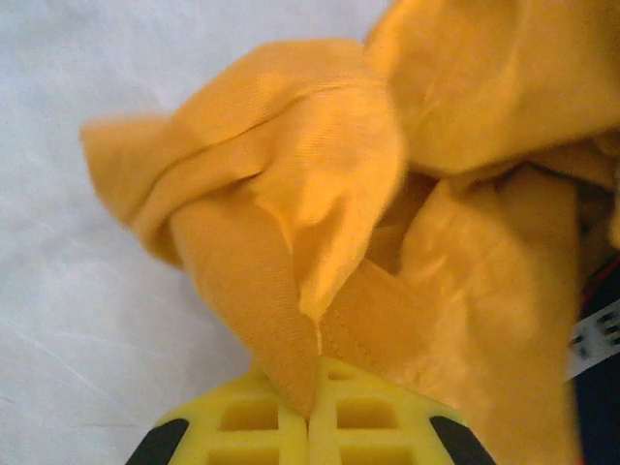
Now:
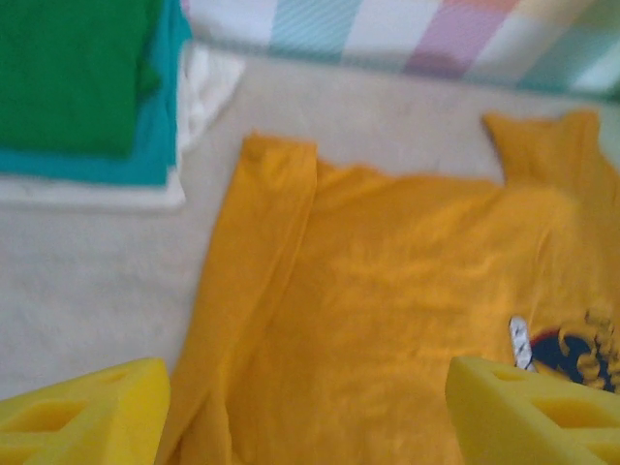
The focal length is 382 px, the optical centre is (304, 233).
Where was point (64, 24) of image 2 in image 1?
out of view
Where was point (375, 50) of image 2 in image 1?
out of view
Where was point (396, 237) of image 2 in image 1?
out of view
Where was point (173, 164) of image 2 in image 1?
out of view
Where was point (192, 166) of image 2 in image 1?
out of view
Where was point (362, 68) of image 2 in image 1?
out of view
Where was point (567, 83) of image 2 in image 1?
out of view
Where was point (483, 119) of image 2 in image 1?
out of view
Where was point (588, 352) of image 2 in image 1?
out of view
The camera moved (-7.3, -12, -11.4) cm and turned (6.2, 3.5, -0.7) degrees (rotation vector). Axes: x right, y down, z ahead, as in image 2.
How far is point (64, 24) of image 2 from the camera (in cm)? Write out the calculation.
Match in image 1: out of view, so can't triangulate
Estimated depth ≈ 27.5 cm
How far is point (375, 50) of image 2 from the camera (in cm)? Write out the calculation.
Match in image 1: out of view, so can't triangulate
Estimated depth ≈ 45.4 cm
